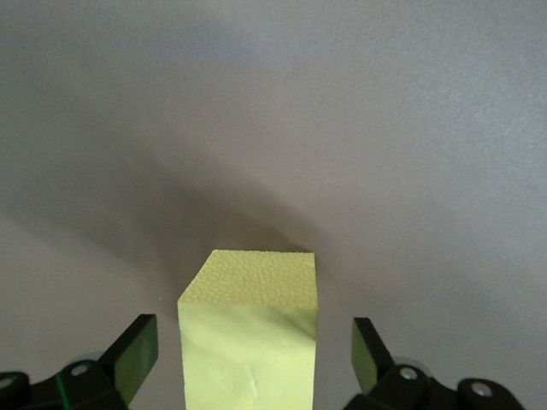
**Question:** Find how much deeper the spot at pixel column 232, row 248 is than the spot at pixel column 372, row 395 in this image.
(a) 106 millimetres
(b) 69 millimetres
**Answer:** a

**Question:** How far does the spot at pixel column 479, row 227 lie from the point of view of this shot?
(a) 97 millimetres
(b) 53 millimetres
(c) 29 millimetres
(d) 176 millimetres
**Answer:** d

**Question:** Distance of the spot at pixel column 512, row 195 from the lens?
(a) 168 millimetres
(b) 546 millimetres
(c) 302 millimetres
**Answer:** a

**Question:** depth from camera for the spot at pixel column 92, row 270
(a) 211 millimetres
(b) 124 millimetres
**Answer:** a

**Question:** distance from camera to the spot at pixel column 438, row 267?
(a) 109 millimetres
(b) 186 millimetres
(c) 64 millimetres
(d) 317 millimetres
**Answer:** b

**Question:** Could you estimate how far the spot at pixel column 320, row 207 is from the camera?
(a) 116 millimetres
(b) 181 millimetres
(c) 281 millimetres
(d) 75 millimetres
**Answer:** b

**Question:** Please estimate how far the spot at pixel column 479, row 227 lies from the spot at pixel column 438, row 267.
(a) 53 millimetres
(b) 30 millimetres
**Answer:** b

